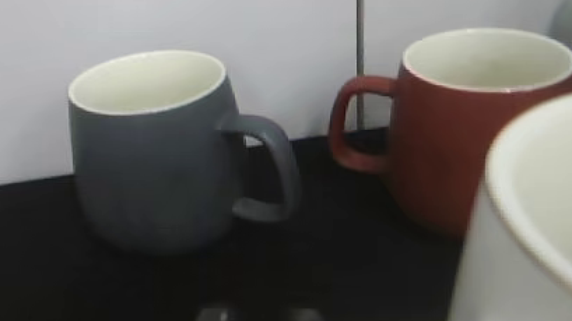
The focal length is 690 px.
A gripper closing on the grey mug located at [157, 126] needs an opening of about 9.7 cm.
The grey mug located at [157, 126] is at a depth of 30.7 cm.
